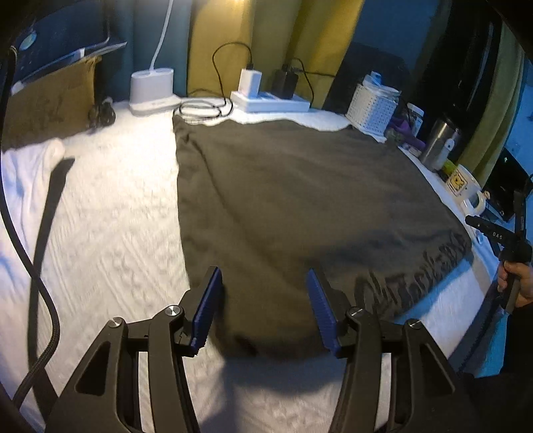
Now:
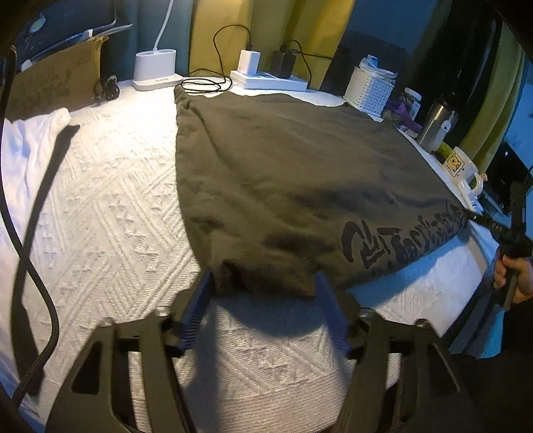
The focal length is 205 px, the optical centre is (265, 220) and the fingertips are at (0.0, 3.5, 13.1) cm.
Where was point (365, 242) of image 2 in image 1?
[376, 296]
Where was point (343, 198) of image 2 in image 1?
[351, 251]
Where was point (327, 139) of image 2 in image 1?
[335, 177]
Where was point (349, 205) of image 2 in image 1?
[356, 258]
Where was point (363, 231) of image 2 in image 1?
[372, 284]
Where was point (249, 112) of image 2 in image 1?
[252, 147]
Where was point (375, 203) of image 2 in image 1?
[382, 250]
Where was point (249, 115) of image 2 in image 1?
[252, 152]
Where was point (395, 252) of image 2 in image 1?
[401, 300]
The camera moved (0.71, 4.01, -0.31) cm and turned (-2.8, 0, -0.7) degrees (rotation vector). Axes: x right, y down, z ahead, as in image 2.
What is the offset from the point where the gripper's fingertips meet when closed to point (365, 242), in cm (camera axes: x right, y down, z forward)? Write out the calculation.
Match in image 1: (376, 296)
Lens distortion: too large to triangulate
Depth by eye ≈ 15.2 cm
Right of the camera ≈ 8.2 cm
Down from the camera ≈ 1.8 cm
Offset = (right, down, depth) − fingertips = (8.2, 1.8, 15.2) − (0.0, 3.5, 13.1) = (8.2, -1.7, 2.1) cm
If I closed now, would that point be between the fingertips? no
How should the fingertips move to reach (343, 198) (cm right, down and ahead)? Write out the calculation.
Match in image 1: (351, 251)
Lens distortion: too large to triangulate
Depth by eye ≈ 17.2 cm
Right of the camera ≈ 7.0 cm
Down from the camera ≈ -2.0 cm
Offset = (right, down, depth) − fingertips = (7.0, -2.0, 17.2) − (0.0, 3.5, 13.1) = (7.0, -5.5, 4.1) cm
If I closed now, would that point be between the fingertips? no
